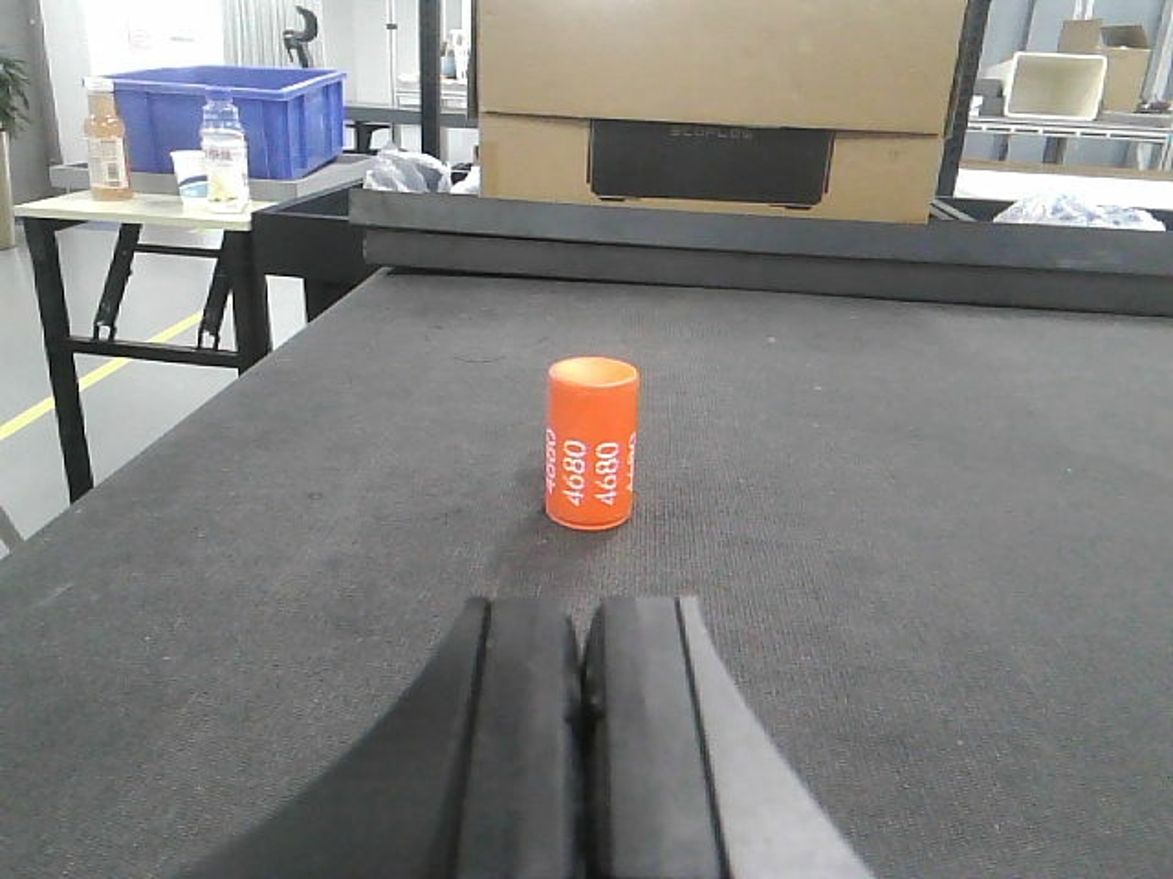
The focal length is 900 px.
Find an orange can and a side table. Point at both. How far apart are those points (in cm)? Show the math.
Orange can: at (592, 445), depth ≈ 43.6 cm
Side table: at (129, 198), depth ≈ 152.5 cm
Difference in the image plane ≈ 83.0 cm
Depth difference = 152.5 − 43.6 = 108.9 cm
Total distance = √(difference in the image plane² + depth difference²) = √(83.0² + 108.9²) = 136.9 cm
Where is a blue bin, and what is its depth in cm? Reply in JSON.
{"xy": [285, 125], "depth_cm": 152.6}
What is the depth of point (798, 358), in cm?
74.5
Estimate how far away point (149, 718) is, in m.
0.32
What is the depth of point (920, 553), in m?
0.45
